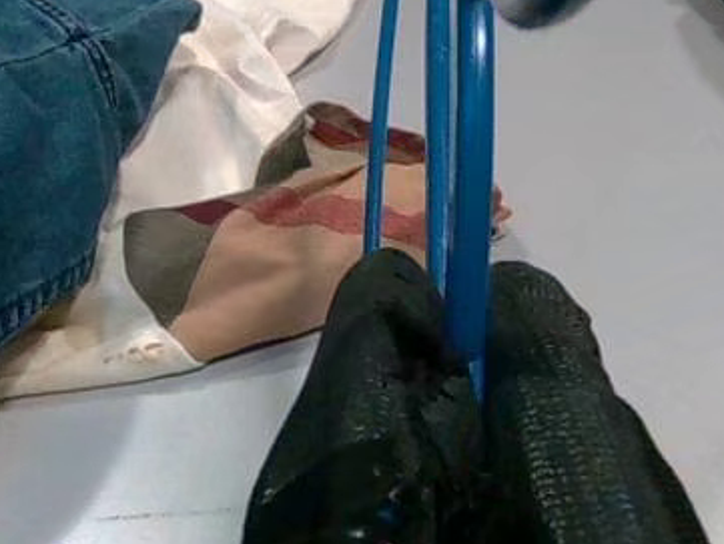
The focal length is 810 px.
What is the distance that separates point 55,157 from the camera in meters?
0.224

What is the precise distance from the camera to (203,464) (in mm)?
219

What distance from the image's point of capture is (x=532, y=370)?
0.070 metres

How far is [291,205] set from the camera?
269mm

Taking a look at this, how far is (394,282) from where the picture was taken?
0.079m

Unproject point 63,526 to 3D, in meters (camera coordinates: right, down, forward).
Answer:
(-0.073, 0.062, 0.204)

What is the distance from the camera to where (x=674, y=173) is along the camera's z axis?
34.1 cm

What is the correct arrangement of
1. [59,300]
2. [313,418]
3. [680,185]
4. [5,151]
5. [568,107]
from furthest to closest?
[568,107] → [680,185] → [59,300] → [5,151] → [313,418]

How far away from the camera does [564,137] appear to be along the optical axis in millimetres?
370

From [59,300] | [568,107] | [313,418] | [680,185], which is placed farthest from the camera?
[568,107]

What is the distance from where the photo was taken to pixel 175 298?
0.249 m

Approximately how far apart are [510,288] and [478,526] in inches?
1.06

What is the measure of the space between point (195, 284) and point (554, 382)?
0.194 meters

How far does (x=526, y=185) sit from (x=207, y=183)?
0.130 m

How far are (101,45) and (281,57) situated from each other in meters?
0.176

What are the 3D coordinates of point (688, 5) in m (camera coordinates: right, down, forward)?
(0.216, -0.176, 0.519)

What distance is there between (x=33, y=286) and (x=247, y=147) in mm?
135

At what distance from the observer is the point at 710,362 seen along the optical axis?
0.815 feet

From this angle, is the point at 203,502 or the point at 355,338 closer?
the point at 355,338

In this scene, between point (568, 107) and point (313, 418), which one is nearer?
point (313, 418)

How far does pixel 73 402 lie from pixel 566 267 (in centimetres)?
16.8

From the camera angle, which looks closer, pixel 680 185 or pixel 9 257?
pixel 9 257

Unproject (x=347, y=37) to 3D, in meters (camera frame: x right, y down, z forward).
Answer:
(-0.009, -0.141, 0.480)
